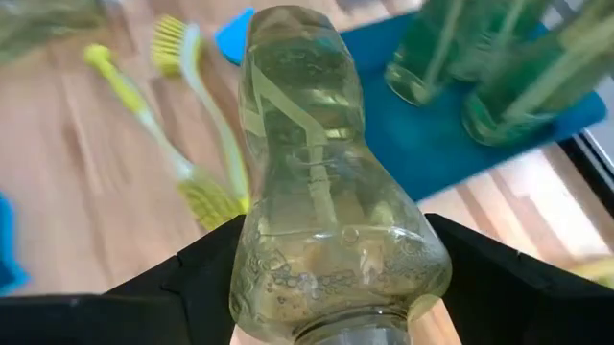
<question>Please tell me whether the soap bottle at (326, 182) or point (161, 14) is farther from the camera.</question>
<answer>point (161, 14)</answer>
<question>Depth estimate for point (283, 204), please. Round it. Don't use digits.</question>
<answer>eight centimetres</answer>
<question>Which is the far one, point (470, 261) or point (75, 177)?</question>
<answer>point (75, 177)</answer>
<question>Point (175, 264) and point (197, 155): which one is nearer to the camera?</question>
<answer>point (175, 264)</answer>
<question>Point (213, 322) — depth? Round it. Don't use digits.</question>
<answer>seven centimetres</answer>
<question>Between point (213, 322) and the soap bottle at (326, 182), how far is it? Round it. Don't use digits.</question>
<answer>four centimetres</answer>
